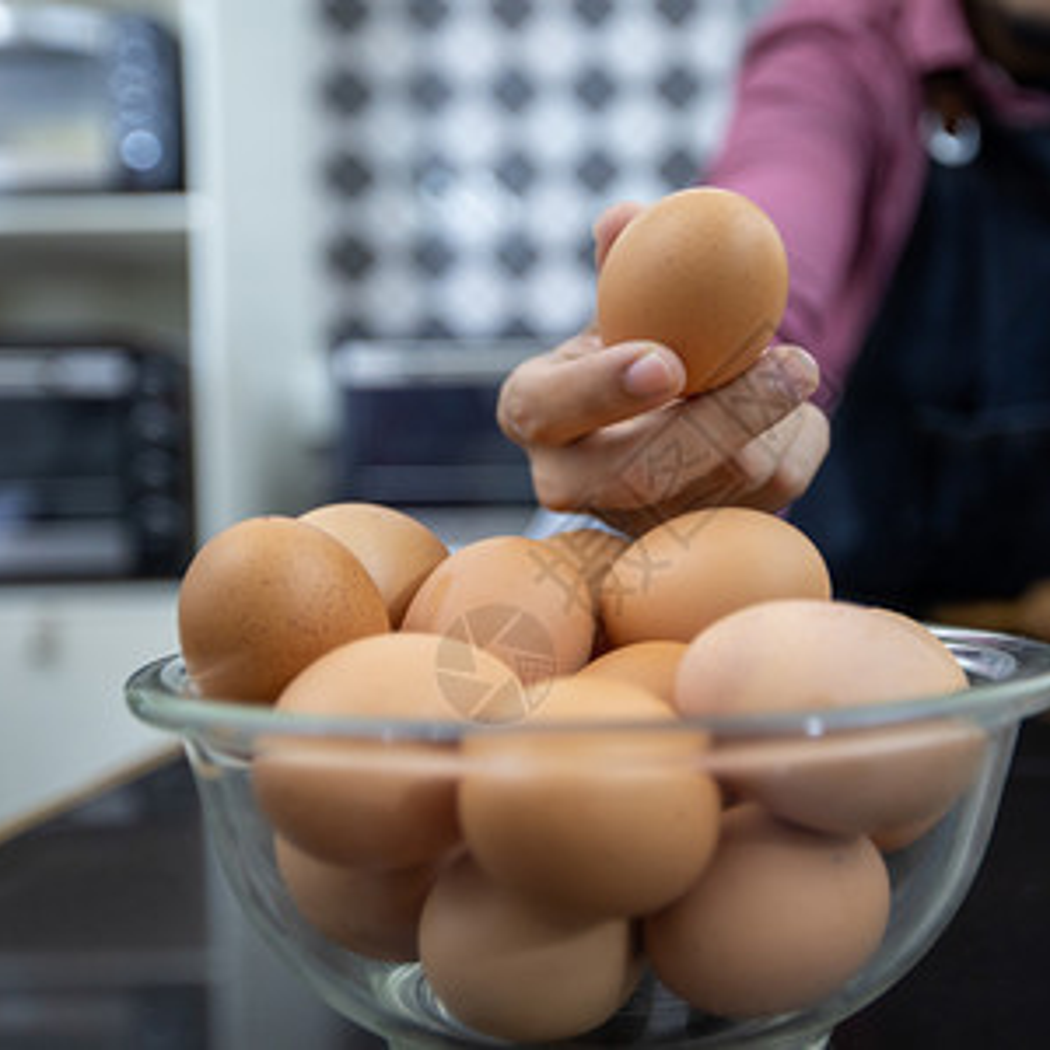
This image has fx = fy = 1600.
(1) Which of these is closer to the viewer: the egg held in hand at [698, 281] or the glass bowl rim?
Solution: The glass bowl rim
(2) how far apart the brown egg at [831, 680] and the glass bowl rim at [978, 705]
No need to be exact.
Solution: ~3 centimetres
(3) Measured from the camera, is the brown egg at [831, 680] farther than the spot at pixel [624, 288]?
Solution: No
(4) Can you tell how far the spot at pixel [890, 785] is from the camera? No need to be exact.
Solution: ~30 centimetres
